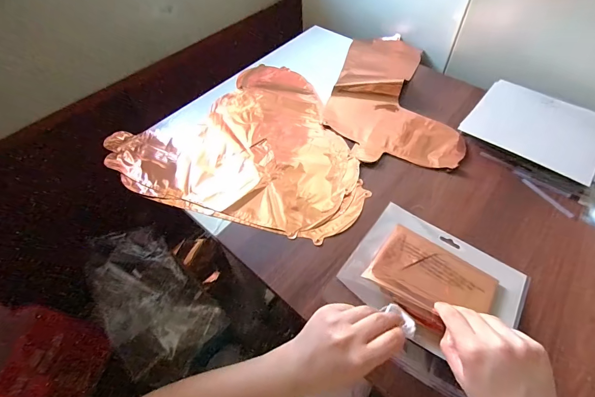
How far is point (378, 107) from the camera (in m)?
0.624
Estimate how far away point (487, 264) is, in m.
0.401
